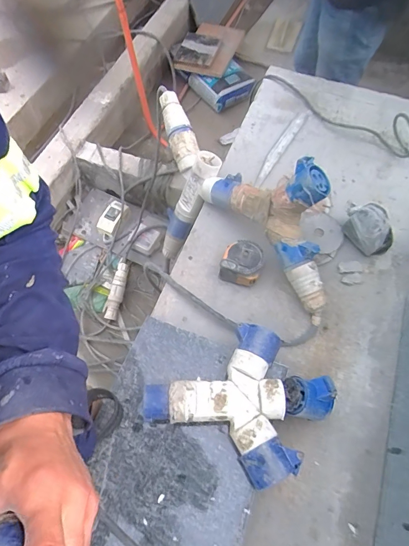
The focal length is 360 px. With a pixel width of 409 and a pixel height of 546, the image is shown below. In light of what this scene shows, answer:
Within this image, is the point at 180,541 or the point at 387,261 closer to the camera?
the point at 180,541

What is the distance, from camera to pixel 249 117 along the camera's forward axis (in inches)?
31.32

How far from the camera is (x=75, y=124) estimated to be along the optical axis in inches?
57.80

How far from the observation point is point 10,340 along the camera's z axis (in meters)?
0.284

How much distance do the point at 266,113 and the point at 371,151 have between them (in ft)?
0.767

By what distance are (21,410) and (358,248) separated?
0.547m

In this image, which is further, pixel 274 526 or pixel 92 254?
pixel 92 254

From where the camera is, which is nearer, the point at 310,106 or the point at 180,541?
the point at 180,541

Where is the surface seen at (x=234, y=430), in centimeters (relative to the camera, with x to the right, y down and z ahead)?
(3.6, 18.8, 42.9)

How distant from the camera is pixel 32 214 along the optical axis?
1.086 feet

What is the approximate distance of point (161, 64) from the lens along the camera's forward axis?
5.651 feet

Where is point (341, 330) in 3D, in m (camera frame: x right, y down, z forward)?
(0.212, 0.090, 0.558)

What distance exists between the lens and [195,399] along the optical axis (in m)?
0.442

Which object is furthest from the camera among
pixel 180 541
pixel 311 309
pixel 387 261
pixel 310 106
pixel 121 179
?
pixel 121 179

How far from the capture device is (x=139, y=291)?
4.478 feet

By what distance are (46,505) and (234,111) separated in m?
1.750

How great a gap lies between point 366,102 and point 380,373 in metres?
0.577

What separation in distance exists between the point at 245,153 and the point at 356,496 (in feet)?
1.991

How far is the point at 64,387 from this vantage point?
11.39 inches

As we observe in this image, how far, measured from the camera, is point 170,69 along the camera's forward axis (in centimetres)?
174.6

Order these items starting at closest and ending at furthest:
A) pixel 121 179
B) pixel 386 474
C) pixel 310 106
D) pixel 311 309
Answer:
1. pixel 386 474
2. pixel 311 309
3. pixel 310 106
4. pixel 121 179

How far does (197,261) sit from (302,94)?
1.537 ft

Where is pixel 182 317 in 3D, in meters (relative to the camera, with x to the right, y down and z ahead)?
(-0.036, 0.071, 0.578)
